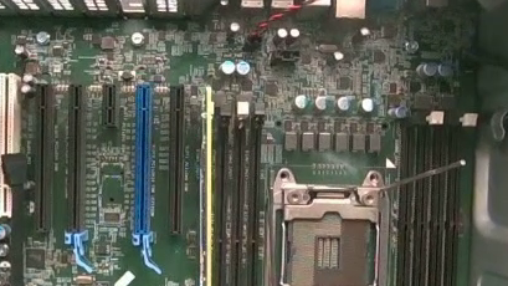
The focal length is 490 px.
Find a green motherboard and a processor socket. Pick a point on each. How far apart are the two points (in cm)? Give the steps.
Green motherboard: pixel (329, 100), depth ≈ 30.3 cm
Processor socket: pixel (327, 233), depth ≈ 30.3 cm
Difference across the image ≈ 8.2 cm
Depth difference = 30.3 − 30.3 = 0.0 cm
Total distance = √(difference across the image² + depth difference²) = √(8.2² + 0.0²) = 8.2 cm
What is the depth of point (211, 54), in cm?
30.2
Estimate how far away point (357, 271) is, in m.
0.304
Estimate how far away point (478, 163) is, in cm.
30.6
